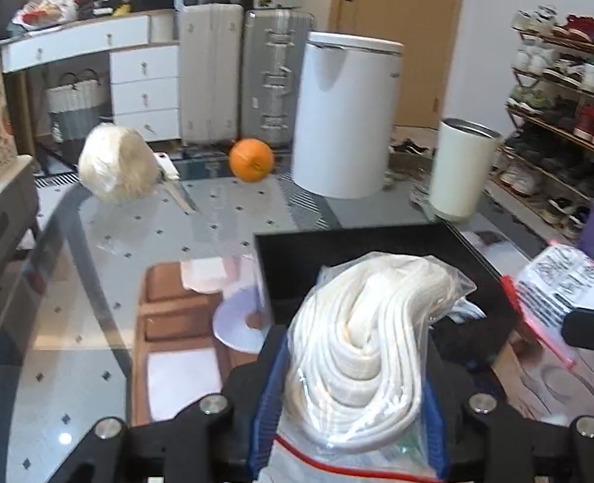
How far is the spot at pixel <497, 348> from me, looking through this camera? Give it in inches. Round it. Say it as you would aloud. Answer: nine inches
Work out how far the spot at pixel <348, 272> is from the camera's viewpoint. Give it in inches. Round it. Say it as you would aloud. Answer: five inches
the depth at the spot at pixel <549, 46>? Give it in inches. Round it. Say it as you would aloud. Answer: forty-eight inches
Determine whether the spot at pixel <556, 203> is positioned at a distance of less than 30 inches from the camera. Answer: no
Is the spot at pixel <557, 464> in front of the spot at pixel <592, 50>, as seen from the camera? Answer: yes
What distance is the spot at pixel <254, 124> from the camera at? Give it in inches. Round it. Say it as you would aloud. Answer: seventy inches
What's the 3D distance the spot at pixel <556, 203> to the spot at pixel <348, 272>? Give it in inches. Round it. Say it as you would aloud. Answer: sixty-eight inches
